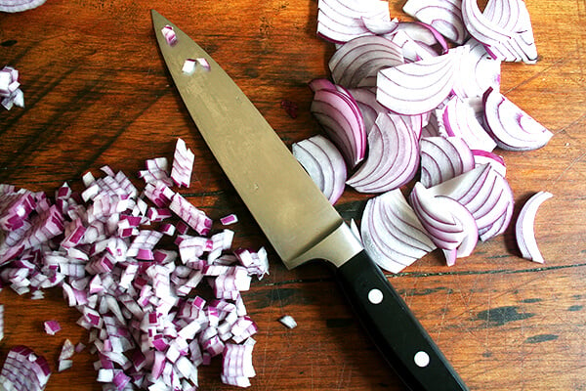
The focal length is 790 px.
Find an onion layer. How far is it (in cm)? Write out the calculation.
Pixel: (393, 232)
Edge pixels: (377, 196), (408, 265)
Size in the image = sqrt((408 - 377)^2 + (265 - 196)^2) = 76 px
Physical size: about 4.8 cm
Distance = focal length * physical size / size in the image = 790 * 4.8 / 76 = 49.9 cm
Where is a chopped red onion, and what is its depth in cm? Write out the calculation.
Pixel: (528, 227)
Edge pixels: (525, 258), (534, 194)
Size in the image = sqrt((534 - 525)^2 + (258 - 194)^2) = 65 px
Physical size: about 4.2 cm
Distance = focal length * physical size / size in the image = 790 * 4.2 / 65 = 51.0 cm
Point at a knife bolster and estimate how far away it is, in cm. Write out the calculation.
Pixel: (331, 248)
Edge pixels: (285, 264), (357, 238)
Size in the image = sqrt((357 - 285)^2 + (264 - 238)^2) = 77 px
Physical size: about 4.7 cm
Distance = focal length * physical size / size in the image = 790 * 4.7 / 77 = 48.2 cm
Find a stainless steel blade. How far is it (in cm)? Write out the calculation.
Pixel: (256, 159)
Edge pixels: (152, 11), (338, 265)
Size in the image = sqrt((338 - 152)^2 + (265 - 11)^2) = 315 px
Physical size: about 19.8 cm
Distance = focal length * physical size / size in the image = 790 * 19.8 / 315 = 49.7 cm
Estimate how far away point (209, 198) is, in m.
0.51
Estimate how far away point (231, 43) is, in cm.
53.2
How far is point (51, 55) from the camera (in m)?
0.52
